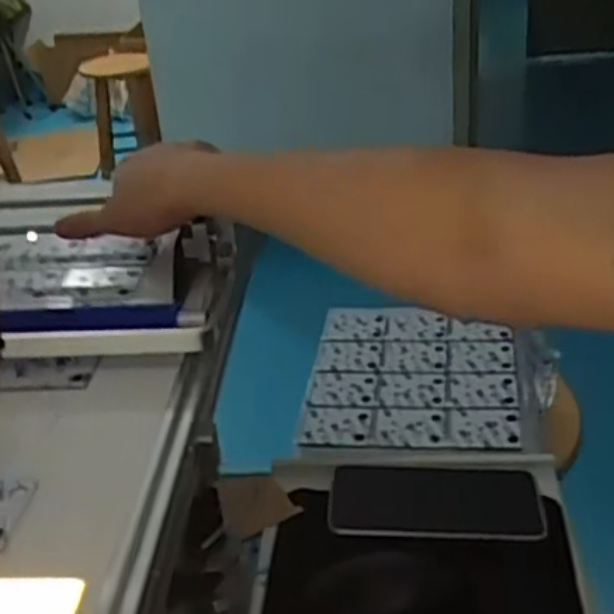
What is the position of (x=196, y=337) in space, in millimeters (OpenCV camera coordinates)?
(-76, 21, 583)

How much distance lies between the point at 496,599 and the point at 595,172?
11.94 inches

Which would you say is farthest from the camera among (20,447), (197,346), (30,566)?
(197,346)

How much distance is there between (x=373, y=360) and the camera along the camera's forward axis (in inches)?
36.57

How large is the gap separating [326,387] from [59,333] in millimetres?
371

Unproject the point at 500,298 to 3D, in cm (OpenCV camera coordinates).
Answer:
(9.7, -0.4, 42.5)

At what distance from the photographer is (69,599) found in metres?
0.42

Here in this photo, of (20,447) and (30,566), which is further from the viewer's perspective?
(20,447)

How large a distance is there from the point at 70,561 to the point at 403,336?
0.56m

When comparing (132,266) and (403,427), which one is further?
(403,427)

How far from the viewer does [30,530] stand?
0.47m

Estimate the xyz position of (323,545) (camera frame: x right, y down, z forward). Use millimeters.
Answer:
(13, 177, 637)

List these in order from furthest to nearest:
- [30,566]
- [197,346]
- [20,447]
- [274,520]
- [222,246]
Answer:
[222,246] > [274,520] > [197,346] > [20,447] > [30,566]

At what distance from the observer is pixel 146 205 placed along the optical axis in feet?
2.18

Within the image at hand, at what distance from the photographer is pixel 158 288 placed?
2.316 ft

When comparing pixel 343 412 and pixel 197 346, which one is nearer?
pixel 197 346

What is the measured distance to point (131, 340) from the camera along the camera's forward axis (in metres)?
0.59

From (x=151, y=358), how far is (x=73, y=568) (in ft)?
0.61

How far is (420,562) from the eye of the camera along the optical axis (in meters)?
0.60

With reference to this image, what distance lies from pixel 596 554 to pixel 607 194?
1.776 ft

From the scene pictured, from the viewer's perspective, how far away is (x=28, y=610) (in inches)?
16.47

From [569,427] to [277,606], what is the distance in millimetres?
359

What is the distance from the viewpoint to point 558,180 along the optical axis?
41.5 cm
